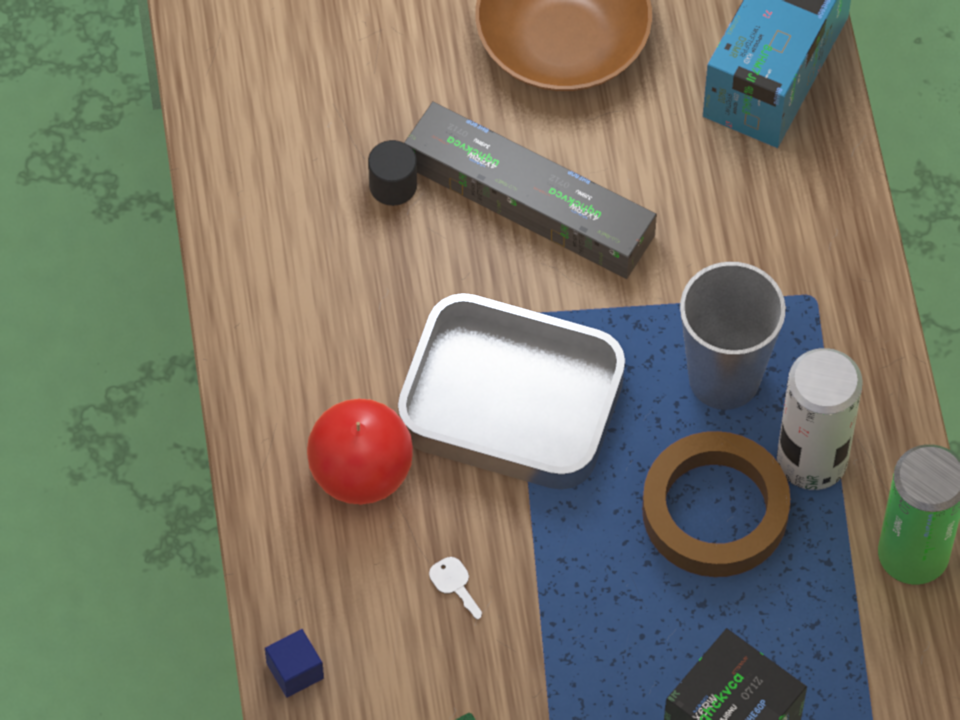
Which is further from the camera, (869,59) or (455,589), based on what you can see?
(869,59)

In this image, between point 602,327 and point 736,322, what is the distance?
108mm

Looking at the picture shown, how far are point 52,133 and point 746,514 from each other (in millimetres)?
1106

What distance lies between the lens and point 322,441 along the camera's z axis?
9.439 ft

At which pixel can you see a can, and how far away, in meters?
(819, 418), 2.818 meters

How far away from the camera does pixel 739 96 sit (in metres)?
3.027

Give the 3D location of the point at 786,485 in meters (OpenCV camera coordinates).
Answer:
(0.226, 0.093, 2.902)

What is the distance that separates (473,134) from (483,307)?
0.146 meters

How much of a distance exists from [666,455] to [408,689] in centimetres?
26.1

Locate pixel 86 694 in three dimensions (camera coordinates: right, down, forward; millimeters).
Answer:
(-351, 299, 3509)

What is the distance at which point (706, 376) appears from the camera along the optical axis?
2.908 meters

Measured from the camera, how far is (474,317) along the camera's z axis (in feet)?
9.813

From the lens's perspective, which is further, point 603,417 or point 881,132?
point 881,132

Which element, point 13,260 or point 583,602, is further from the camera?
point 13,260

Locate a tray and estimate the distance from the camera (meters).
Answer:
(512, 391), 2.962 meters

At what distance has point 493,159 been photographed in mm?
3020

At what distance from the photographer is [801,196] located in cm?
304.6

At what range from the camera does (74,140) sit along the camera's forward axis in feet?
12.385

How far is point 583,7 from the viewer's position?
3121 millimetres
